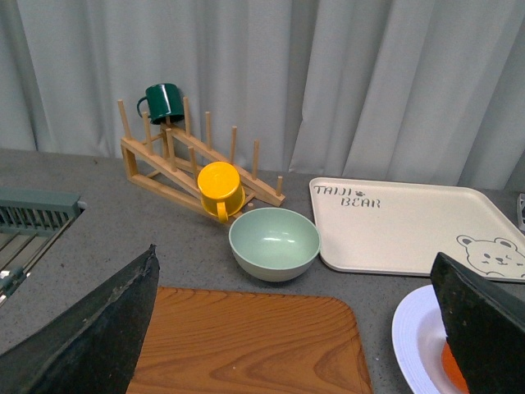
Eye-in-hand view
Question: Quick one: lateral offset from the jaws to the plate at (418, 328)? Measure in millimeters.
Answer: Right by 186 millimeters.

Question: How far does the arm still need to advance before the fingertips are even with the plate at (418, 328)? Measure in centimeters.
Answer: 19.3 centimeters.

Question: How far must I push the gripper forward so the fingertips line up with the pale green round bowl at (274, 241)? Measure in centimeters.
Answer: 35.6 centimeters.

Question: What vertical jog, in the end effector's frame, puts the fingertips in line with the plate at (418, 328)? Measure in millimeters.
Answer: Down by 273 millimeters.

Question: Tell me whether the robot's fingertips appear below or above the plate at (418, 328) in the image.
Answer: Above.

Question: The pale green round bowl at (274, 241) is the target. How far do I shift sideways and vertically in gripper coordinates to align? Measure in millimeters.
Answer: Right by 11 millimeters, down by 259 millimeters.

